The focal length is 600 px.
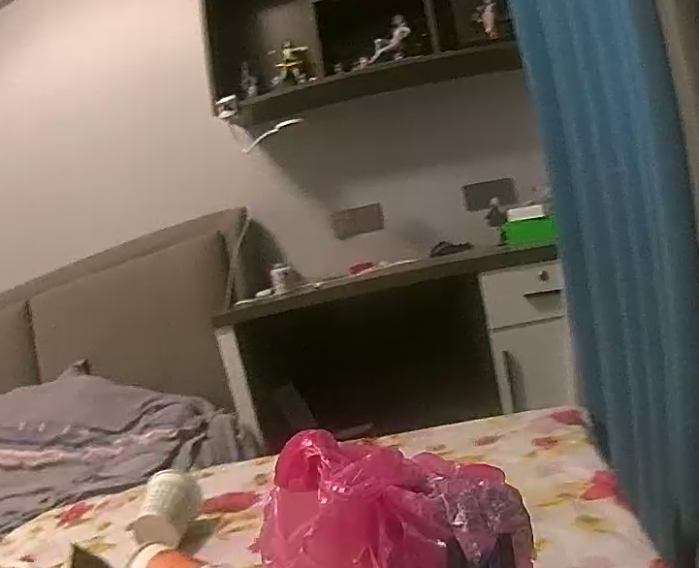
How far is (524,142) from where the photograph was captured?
2023mm

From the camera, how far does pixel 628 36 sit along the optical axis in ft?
1.964

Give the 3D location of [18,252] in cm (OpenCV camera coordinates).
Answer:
(-145.7, -20.9, 235.6)

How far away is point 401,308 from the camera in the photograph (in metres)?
1.716

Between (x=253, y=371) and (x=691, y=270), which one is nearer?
(x=691, y=270)

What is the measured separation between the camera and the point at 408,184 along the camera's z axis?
210.5 centimetres

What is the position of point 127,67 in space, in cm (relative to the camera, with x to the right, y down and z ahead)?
(-92.4, -90.4, 222.6)

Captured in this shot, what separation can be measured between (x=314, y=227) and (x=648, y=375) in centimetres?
149.3

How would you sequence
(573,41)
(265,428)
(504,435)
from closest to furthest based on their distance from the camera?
(504,435) → (573,41) → (265,428)

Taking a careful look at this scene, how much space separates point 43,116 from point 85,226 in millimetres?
560

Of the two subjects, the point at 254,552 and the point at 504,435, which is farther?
the point at 504,435

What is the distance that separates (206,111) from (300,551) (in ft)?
7.368

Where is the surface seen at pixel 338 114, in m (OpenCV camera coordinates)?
(-0.056, -0.612, 2.119)

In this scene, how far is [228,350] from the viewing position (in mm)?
1641

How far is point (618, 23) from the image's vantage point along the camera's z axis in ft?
2.107

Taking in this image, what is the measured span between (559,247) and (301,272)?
40.84 inches

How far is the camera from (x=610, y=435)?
116.9cm

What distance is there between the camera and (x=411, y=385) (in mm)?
1748

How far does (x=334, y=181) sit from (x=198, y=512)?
1.654 metres

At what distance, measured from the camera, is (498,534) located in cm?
11.4

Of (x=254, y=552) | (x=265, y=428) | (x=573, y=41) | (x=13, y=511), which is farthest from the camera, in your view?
(x=265, y=428)

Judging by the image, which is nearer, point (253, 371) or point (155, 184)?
point (253, 371)

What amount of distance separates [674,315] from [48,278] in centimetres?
232.4
